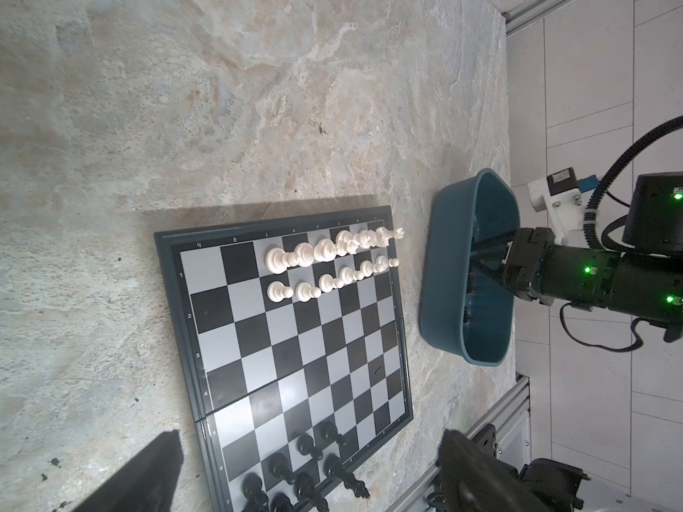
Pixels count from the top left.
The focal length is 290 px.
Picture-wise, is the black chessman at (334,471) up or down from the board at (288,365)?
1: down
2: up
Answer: 1: down
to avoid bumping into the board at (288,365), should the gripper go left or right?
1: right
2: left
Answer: 1: right
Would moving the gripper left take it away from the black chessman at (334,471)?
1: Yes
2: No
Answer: 1: Yes
